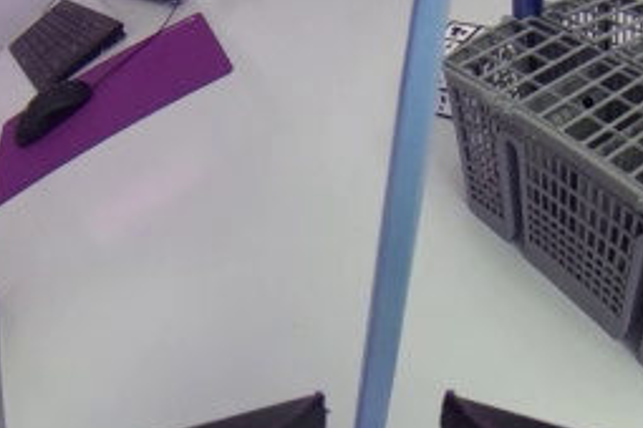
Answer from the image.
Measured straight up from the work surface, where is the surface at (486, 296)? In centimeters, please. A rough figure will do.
approx. 0 cm
